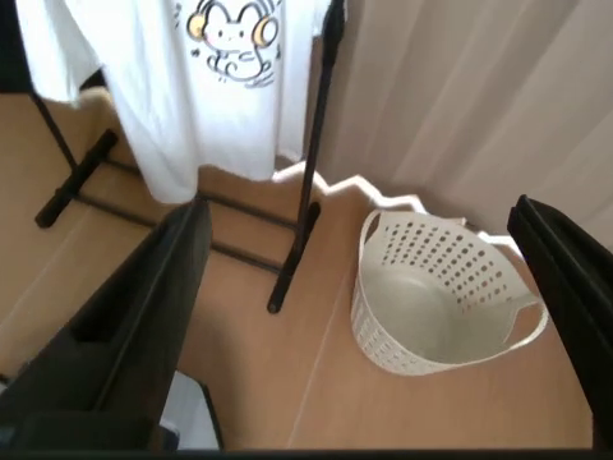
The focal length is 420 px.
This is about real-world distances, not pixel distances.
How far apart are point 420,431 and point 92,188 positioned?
46.69 inches

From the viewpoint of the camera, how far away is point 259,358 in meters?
1.129

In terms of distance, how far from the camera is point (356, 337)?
1.169 m

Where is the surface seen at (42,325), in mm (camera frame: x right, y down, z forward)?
(-680, 246, 1098)

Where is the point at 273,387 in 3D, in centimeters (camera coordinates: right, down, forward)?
(-8.6, 41.9, 110.3)

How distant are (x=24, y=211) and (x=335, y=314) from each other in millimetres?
946

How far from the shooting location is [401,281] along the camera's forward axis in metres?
1.236

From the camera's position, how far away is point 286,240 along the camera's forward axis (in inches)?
50.43

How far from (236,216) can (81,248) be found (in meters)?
0.444

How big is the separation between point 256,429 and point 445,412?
0.516 m

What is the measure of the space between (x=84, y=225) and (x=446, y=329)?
3.576 ft

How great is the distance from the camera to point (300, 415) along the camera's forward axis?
3.548ft

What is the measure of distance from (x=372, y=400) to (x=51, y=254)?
0.973 meters

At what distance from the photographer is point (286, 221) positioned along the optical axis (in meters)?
1.291

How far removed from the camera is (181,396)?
84.2 centimetres

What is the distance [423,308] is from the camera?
120.4cm

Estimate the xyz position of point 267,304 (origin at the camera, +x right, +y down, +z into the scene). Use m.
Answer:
(-0.111, 0.214, 1.197)

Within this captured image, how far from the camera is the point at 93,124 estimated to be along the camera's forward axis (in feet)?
4.587
